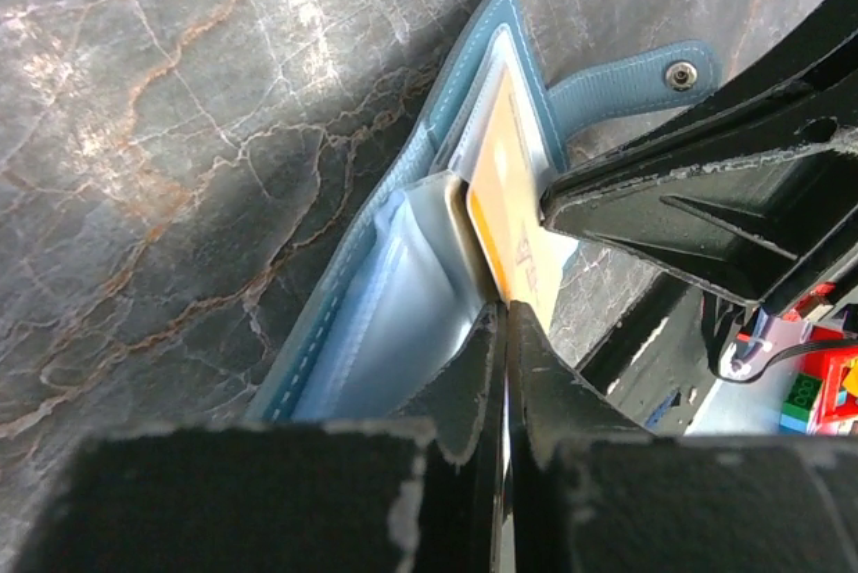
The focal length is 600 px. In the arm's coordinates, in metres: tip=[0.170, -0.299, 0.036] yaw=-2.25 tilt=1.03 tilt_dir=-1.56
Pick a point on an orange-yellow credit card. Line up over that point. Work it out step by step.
Orange-yellow credit card: at (503, 197)
Spot straight below the gripper: (424, 289)
Error right in the picture ≈ 0.014 m
Error up in the picture ≈ 0.026 m
Picture right, in the arm's axes = (cos(yaw), sin(yaw)) = (cos(-2.25), sin(-2.25)) = (-0.628, -0.778)
Picture up, in the arm's axes = (-sin(yaw), cos(yaw)) = (0.778, -0.628)
Move = error right × picture right + error up × picture up = 0.014 × (-0.628, -0.778) + 0.026 × (0.778, -0.628) = (0.011, -0.027) m
Target = tip + move = (0.170, -0.299) + (0.011, -0.027) = (0.181, -0.326) m
Distance to move = √(0.011² + (-0.027)²) = 0.029 m
Lined up before moving (within 0.02 m)? 0.029 ≥ 0.02, so no
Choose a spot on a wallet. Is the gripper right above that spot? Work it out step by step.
Wallet: at (401, 294)
Spot straight below the gripper: (424, 289)
Error right in the picture ≈ -0.024 m
Error up in the picture ≈ 0.010 m
Picture right, in the arm's axes = (cos(yaw), sin(yaw)) = (cos(-2.25), sin(-2.25)) = (-0.628, -0.778)
Picture up, in the arm's axes = (-sin(yaw), cos(yaw)) = (0.778, -0.628)
Move = error right × picture right + error up × picture up = -0.024 × (-0.628, -0.778) + 0.010 × (0.778, -0.628) = (0.023, 0.012) m
Target = tip + move = (0.170, -0.299) + (0.023, 0.012) = (0.193, -0.287) m
Distance to move = √(0.023² + 0.012²) = 0.026 m
Lined up (within 0.02 m)? 0.026 ≥ 0.02, so no
